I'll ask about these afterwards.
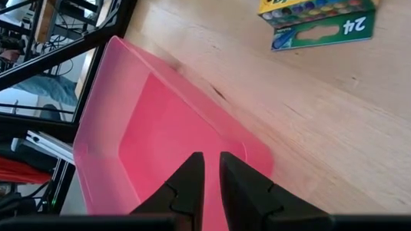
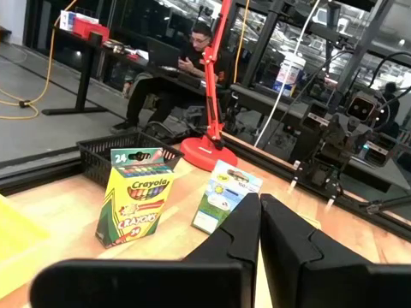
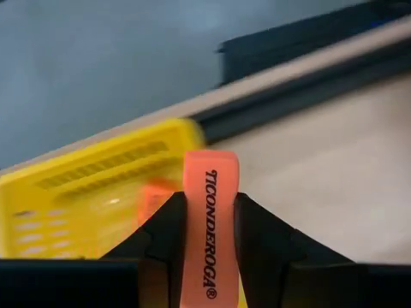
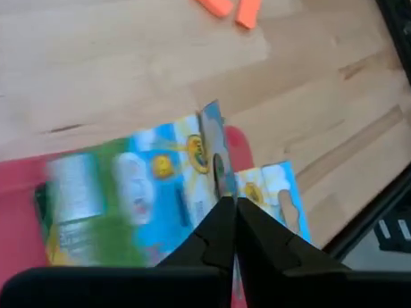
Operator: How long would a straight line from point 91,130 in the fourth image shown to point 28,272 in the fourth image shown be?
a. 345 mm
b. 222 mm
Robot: b.
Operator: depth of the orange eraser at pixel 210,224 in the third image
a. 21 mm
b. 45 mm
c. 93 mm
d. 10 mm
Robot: c.
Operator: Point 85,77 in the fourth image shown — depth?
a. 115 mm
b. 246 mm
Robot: b.
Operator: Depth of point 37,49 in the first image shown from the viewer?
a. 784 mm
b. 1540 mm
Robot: b.
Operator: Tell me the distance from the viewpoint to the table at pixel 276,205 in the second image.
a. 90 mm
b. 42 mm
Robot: a.
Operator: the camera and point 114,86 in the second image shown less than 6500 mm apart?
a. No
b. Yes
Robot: b.
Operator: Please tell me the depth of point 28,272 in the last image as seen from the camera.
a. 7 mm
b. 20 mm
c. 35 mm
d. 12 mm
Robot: c.
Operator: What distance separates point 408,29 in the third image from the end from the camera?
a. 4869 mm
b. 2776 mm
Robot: b.
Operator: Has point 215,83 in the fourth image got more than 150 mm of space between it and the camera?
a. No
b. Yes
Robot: b.
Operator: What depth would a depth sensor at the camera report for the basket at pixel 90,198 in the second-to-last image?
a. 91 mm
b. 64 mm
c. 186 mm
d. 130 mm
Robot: c.
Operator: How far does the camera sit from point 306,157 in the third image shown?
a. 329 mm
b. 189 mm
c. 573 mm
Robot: b.
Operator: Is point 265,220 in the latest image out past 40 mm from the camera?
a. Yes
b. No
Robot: a.
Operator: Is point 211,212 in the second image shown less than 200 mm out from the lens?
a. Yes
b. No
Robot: b.
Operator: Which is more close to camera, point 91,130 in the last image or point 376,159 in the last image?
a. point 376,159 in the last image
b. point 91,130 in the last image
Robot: b.
